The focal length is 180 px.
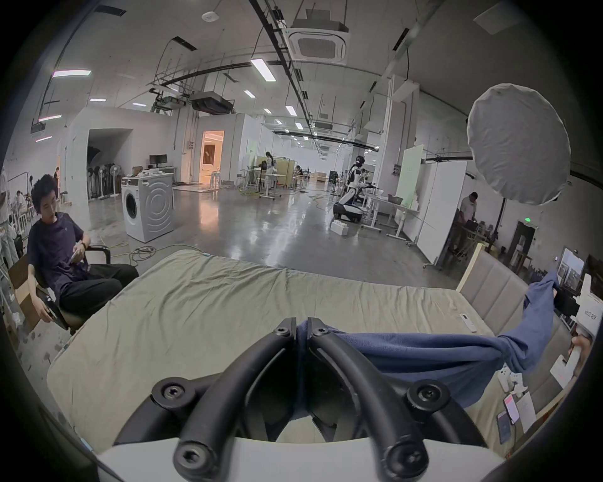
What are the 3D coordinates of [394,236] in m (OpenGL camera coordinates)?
(2.008, 0.121, -3.555)

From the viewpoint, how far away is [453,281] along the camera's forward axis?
6.808 ft

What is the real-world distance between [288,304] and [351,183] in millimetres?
3768

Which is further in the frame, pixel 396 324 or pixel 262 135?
pixel 262 135

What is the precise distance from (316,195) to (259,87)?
15.827 ft

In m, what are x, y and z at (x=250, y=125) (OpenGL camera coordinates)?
(-2.029, 4.596, -5.892)

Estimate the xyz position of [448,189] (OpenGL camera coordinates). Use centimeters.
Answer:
(237.7, 84.7, -219.3)

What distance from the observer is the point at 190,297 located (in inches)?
25.26

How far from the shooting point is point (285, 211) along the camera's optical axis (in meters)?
4.04

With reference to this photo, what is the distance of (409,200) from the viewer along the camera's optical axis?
3.27 metres

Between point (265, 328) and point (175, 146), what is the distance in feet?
25.13

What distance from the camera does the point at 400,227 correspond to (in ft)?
11.80

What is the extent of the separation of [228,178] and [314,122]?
4226 mm

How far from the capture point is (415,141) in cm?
453.2

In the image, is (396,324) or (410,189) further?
(410,189)

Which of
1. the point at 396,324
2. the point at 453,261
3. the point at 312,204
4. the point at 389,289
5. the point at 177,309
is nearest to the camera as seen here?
the point at 177,309

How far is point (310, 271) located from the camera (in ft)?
6.23

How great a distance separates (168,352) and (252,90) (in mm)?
7776

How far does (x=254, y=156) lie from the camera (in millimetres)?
6759

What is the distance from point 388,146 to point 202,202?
5.59m

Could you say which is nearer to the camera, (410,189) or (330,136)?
(410,189)

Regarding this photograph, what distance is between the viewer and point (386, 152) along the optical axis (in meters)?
4.77

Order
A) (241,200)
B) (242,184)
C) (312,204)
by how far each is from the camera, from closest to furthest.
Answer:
1. (241,200)
2. (312,204)
3. (242,184)
